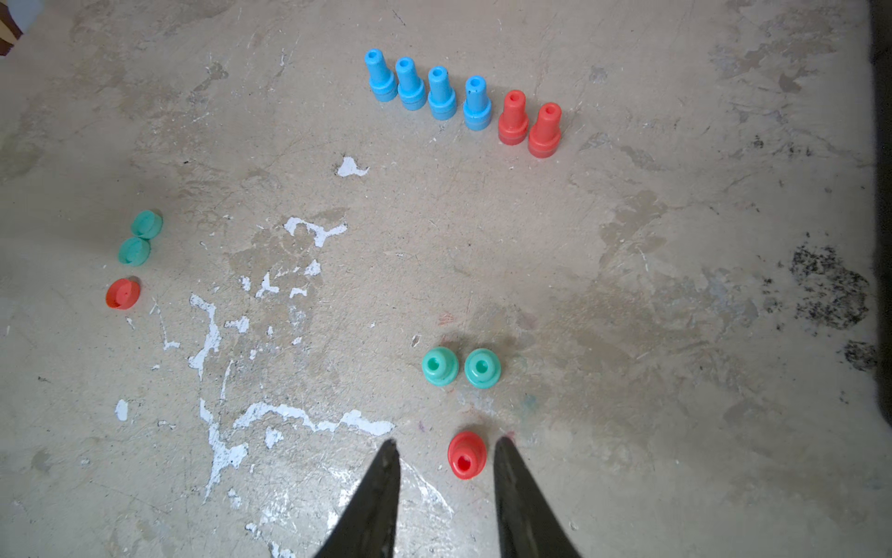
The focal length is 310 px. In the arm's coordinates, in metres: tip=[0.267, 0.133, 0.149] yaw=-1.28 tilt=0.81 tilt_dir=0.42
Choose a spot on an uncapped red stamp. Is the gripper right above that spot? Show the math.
Uncapped red stamp: pixel (466, 456)
Where the gripper would land: (471, 422)
Gap right in the image ≈ -0.001 m
Gap up in the image ≈ -0.015 m
Image right, in the arm's axes = (cos(yaw), sin(yaw)) = (cos(-1.28), sin(-1.28)) = (0.287, -0.958)
Image up, in the arm's axes = (-sin(yaw), cos(yaw)) = (0.958, 0.287)
Move = gap right × image right + gap up × image up = -0.001 × (0.287, -0.958) + (-0.015) × (0.958, 0.287) = (-0.015, -0.003) m
Goal = tip + move = (0.267, 0.133) + (-0.015, -0.003) = (0.252, 0.130) m
Distance to move = √((-0.015)² + (-0.003)²) = 0.015 m
Lined up (within 0.02 m)? 0.015 < 0.02, so yes
